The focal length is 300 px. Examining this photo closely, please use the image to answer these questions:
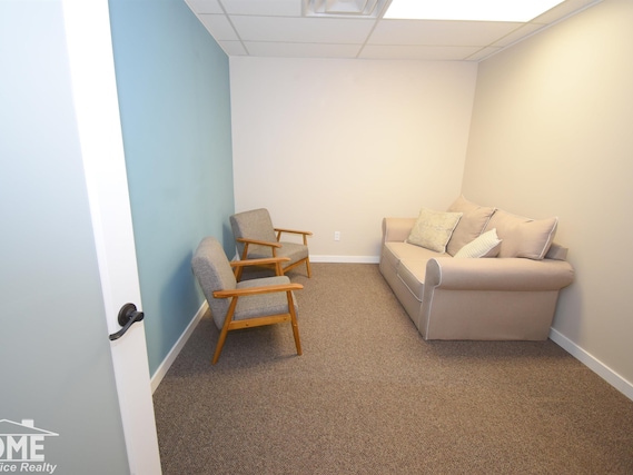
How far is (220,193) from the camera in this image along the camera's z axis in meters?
3.16

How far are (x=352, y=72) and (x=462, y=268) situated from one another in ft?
8.44

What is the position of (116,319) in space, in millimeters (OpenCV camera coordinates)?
(-561, 230, 811)

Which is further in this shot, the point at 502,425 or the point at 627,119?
the point at 627,119

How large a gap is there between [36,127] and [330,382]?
6.13 ft

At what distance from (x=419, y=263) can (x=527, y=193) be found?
113cm

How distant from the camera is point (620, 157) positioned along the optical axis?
2.01 meters

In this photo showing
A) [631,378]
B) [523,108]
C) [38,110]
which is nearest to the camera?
[38,110]

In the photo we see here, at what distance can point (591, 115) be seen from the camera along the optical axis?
2198 mm

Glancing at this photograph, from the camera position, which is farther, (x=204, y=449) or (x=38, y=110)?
(x=204, y=449)

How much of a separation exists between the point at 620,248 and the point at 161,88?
10.0ft

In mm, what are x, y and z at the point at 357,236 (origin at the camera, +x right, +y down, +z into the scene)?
(536, -16, 4006)

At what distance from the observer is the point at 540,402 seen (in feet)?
6.01

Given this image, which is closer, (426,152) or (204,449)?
(204,449)

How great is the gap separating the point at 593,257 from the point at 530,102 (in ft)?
4.80

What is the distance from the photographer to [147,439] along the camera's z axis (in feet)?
3.22

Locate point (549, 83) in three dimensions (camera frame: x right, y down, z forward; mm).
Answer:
(1906, -1264, 2561)

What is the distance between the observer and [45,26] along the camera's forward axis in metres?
0.65

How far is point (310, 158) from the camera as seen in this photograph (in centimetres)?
373

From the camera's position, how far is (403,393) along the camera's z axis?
6.08 feet

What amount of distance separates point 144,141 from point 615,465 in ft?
9.39

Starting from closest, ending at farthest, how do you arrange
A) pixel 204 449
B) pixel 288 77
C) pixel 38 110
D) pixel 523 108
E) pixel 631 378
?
pixel 38 110
pixel 204 449
pixel 631 378
pixel 523 108
pixel 288 77

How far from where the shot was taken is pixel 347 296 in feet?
10.2
